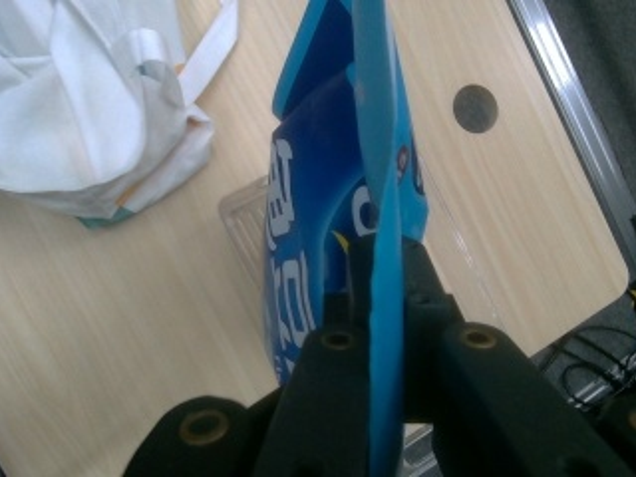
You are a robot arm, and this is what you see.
Seen from the camera, the spot at pixel [50, 64] lies at a depth of 32.4 cm.
From where the picture was taken, the spot at pixel [159, 356] is about 37.4 cm away.
Seen from the camera, the spot at pixel [621, 301] lies at a depth of 109.8 cm.
Seen from the camera, the spot at pixel [156, 98] lies at a depth of 35.1 cm.
The camera sees the spot at pixel [497, 233] at a depth of 42.1 cm.
The spot at pixel [102, 271] has a depth from the camera of 36.9 cm.
The range from the camera to the spot at pixel [485, 179] is 42.0 cm.
The estimated distance from the spot at pixel [156, 98] to the spot at pixel [50, 64] is 7.3 cm.
